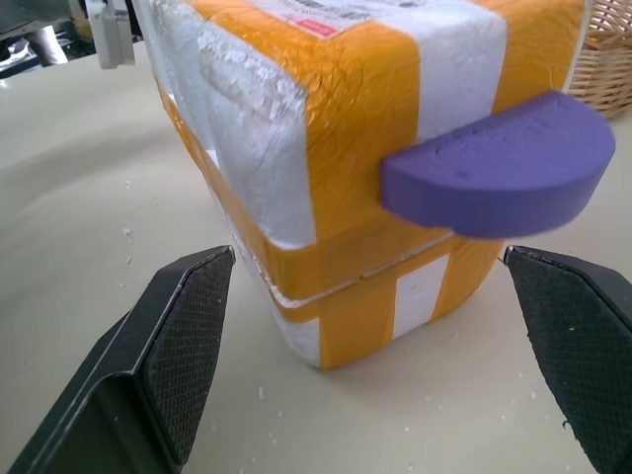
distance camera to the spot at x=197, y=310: 3.0 inches
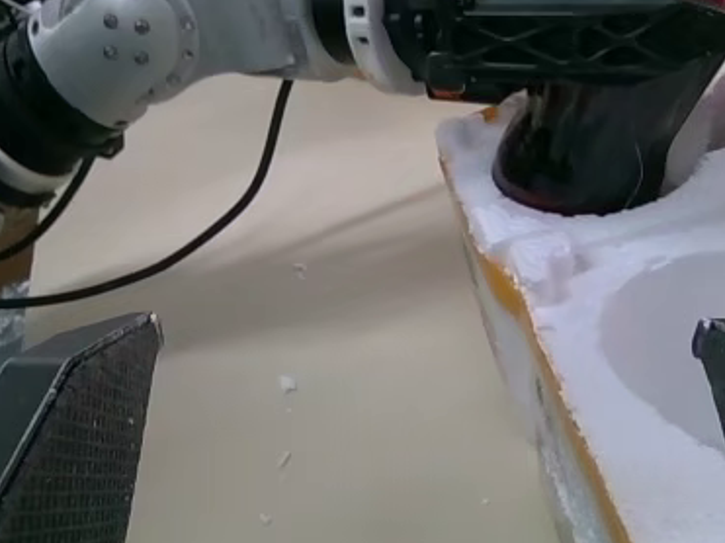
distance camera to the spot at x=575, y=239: 9.7 inches
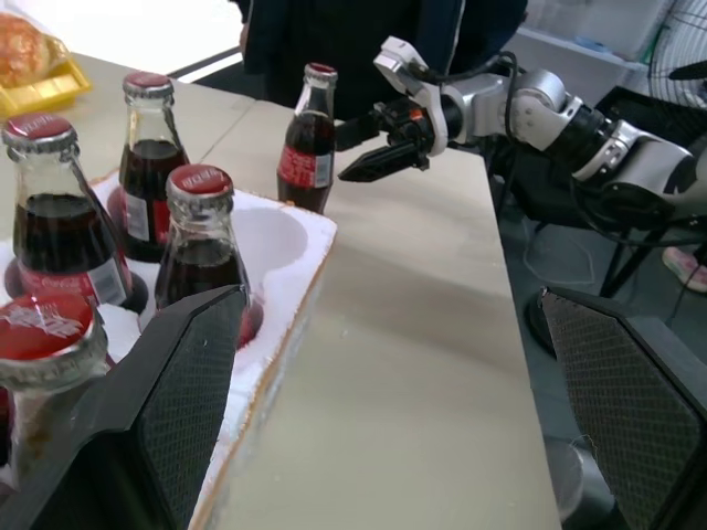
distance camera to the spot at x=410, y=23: 31.9 inches
